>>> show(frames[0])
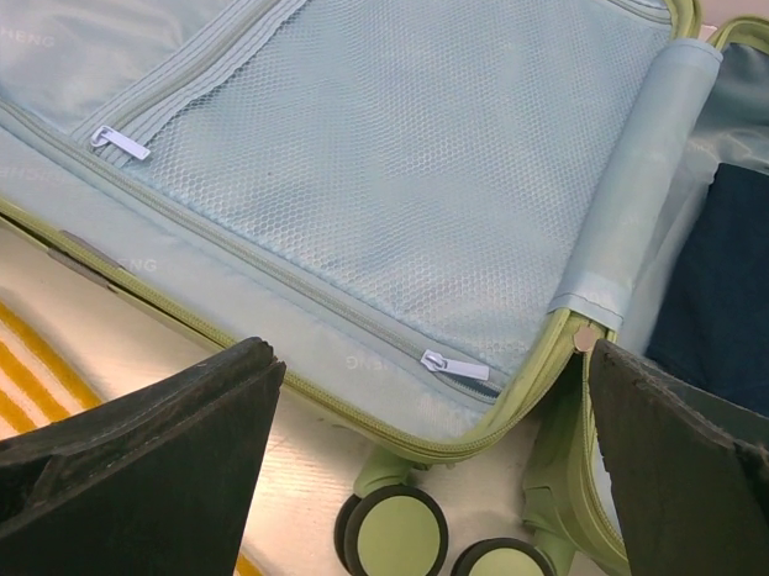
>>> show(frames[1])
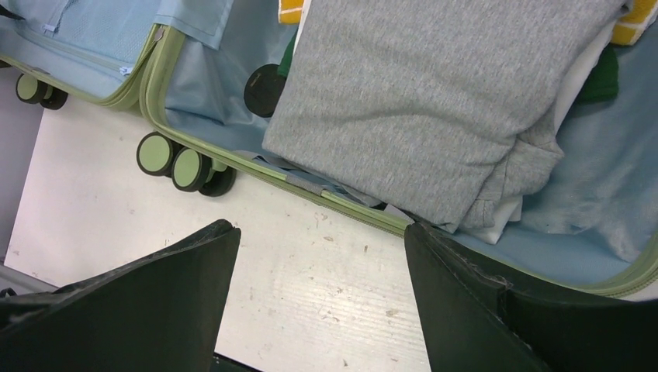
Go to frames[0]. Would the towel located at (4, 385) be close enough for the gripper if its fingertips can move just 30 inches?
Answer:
yes
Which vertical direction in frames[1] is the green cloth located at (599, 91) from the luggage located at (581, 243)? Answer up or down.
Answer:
up
